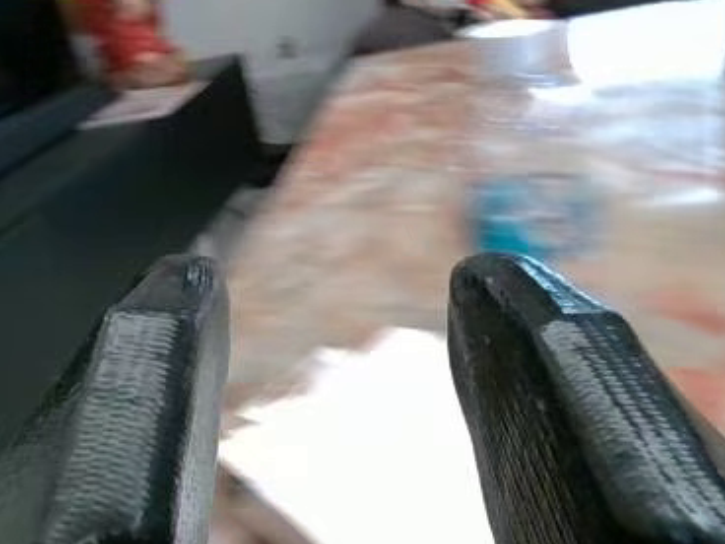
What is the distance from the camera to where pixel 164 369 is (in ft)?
0.213

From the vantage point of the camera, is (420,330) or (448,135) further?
(448,135)

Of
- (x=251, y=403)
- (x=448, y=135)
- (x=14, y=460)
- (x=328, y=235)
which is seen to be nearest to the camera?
(x=14, y=460)

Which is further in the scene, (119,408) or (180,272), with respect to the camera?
(180,272)

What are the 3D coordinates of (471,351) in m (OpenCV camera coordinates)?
(0.012, 0.009, 0.095)

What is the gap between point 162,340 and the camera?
0.224 feet

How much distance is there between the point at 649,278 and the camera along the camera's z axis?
14.83 inches

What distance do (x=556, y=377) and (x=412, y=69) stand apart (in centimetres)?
80.1

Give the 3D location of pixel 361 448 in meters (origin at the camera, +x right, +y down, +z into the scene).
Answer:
(-0.001, 0.060, 0.280)

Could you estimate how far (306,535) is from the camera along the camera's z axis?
9.38 inches

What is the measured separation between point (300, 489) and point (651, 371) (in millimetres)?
198

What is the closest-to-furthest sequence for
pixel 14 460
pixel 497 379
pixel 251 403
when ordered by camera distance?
pixel 14 460 < pixel 497 379 < pixel 251 403

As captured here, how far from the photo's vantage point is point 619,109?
59.5 centimetres

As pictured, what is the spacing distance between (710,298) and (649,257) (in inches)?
1.69

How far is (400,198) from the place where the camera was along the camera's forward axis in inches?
20.75

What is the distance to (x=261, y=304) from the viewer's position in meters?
0.426

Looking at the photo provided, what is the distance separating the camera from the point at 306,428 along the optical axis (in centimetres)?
28.5

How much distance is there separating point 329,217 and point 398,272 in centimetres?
10.5

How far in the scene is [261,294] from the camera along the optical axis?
0.439m

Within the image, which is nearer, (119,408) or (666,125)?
(119,408)

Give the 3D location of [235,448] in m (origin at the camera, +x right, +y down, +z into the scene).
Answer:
(-0.042, 0.058, 0.267)

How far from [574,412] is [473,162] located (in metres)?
0.498
